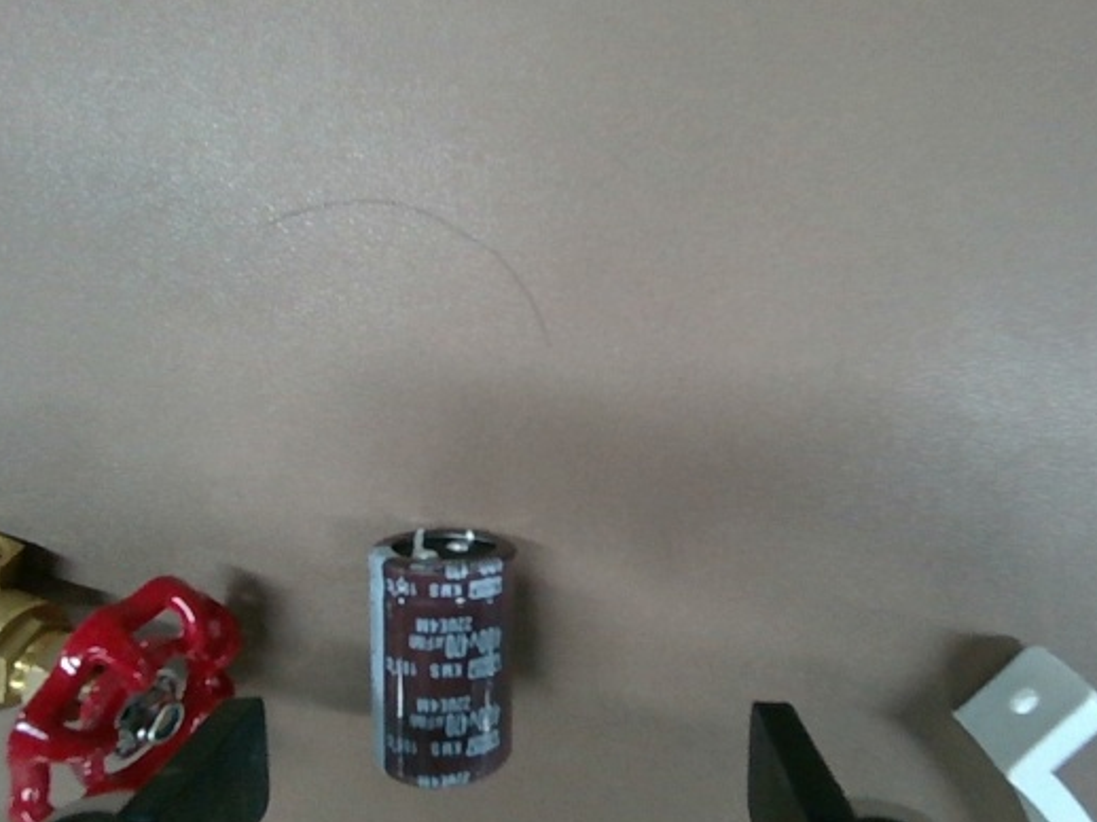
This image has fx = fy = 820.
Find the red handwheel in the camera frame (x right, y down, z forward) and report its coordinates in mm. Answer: (-81, 47, 146)
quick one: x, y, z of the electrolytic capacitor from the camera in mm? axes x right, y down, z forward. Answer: (-23, 43, 160)
